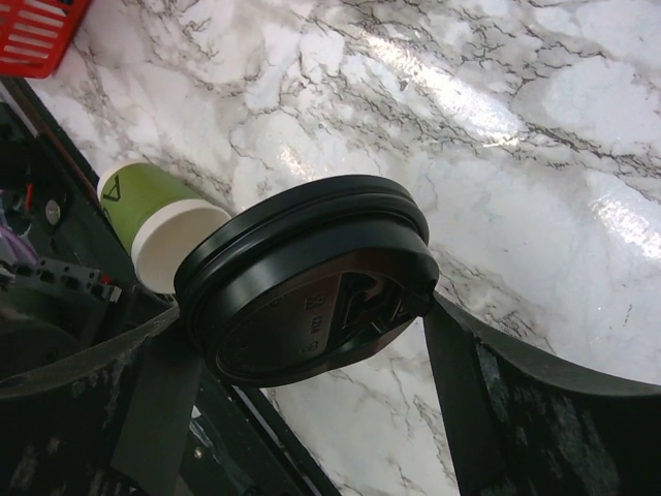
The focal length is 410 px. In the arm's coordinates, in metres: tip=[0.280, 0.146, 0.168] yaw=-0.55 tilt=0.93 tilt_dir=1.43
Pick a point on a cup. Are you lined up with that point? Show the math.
Cup: at (159, 217)
Going straight down, the gripper lands at: (316, 303)
Gap right in the picture ~ -0.158 m
Gap up in the picture ~ 0.037 m
Picture right, in the arm's axes = (cos(yaw), sin(yaw)) = (cos(-0.55), sin(-0.55)) = (0.853, -0.523)
Picture up, in the arm's axes = (-sin(yaw), cos(yaw)) = (0.523, 0.853)
Move = gap right * picture right + gap up * picture up = -0.158 * (0.853, -0.523) + 0.037 * (0.523, 0.853) = (-0.115, 0.114) m
Goal = tip + move = (0.280, 0.146) + (-0.115, 0.114) = (0.165, 0.260) m
Length of the move = sqrt((-0.115)**2 + 0.114**2) = 0.162 m
Lined up (within 0.02 m)? 0.162 >= 0.02, so no
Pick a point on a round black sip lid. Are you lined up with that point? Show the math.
Round black sip lid: at (315, 276)
Going straight down, the gripper lands at: (316, 303)
Gap right in the picture ~ 0.025 m
Gap up in the picture ~ 0.015 m
Picture right, in the arm's axes = (cos(yaw), sin(yaw)) = (cos(-0.55), sin(-0.55)) = (0.853, -0.523)
Picture up, in the arm's axes = (-sin(yaw), cos(yaw)) = (0.523, 0.853)
Move = gap right * picture right + gap up * picture up = 0.025 * (0.853, -0.523) + 0.015 * (0.523, 0.853) = (0.029, 0.000) m
Goal = tip + move = (0.280, 0.146) + (0.029, 0.000) = (0.309, 0.146) m
Length of the move = sqrt(0.029**2 + 0.000**2) = 0.029 m
Lined up (within 0.02 m)? 0.029 >= 0.02, so no
